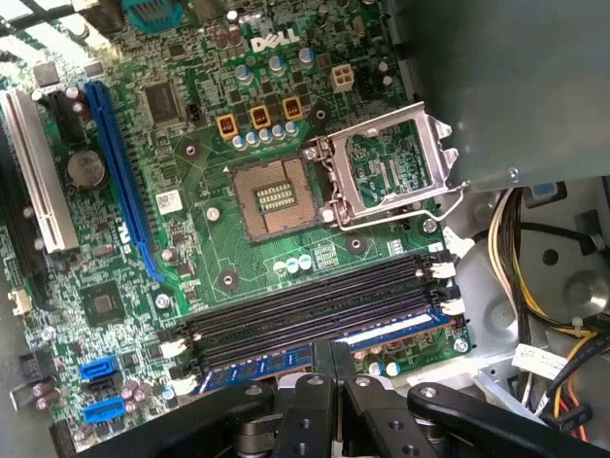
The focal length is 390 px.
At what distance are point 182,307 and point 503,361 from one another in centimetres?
19.2

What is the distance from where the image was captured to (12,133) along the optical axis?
19.7cm

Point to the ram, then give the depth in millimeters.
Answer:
(269,367), 197 millimeters

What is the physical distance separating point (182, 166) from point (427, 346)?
0.568 feet

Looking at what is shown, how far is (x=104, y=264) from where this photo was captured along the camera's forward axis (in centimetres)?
21.3

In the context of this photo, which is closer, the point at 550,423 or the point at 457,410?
the point at 457,410

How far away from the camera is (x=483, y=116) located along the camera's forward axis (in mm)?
161

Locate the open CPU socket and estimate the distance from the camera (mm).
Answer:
[386,176], 216 mm

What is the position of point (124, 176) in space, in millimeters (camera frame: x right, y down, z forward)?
(-95, -28, 202)

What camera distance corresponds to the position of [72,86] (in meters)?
0.209

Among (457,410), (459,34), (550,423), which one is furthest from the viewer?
(550,423)

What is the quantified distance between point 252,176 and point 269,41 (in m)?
0.075

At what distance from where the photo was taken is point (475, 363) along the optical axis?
0.753ft

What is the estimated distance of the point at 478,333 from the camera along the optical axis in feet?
0.759

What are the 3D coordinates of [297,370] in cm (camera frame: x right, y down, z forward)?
(-0.4, 7.3, 19.6)

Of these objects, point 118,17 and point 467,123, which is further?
point 118,17

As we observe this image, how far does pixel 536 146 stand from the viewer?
13.3 centimetres

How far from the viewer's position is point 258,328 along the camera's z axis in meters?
0.214

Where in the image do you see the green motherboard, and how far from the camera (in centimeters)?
(201, 205), 21.4 centimeters

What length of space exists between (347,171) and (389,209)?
0.106ft
